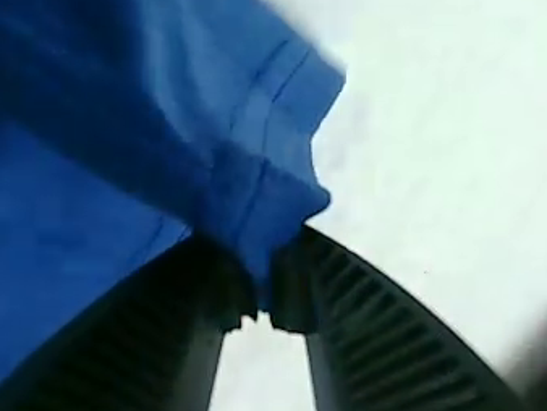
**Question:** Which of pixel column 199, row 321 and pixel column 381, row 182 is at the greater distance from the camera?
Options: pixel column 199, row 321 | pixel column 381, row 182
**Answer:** pixel column 381, row 182

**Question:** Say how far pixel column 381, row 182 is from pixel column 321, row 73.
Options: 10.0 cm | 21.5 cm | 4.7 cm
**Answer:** 4.7 cm

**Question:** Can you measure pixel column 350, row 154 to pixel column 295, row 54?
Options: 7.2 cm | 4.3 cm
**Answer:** 4.3 cm

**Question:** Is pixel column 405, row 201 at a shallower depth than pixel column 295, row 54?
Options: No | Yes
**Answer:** No

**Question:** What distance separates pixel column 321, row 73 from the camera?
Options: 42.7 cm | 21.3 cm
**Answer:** 21.3 cm

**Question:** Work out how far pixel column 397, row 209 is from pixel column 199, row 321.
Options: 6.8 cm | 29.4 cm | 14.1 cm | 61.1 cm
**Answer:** 14.1 cm

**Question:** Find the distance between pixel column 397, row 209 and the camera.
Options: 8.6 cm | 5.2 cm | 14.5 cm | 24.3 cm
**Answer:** 24.3 cm

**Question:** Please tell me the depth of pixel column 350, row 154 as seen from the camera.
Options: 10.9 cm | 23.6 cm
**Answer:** 23.6 cm

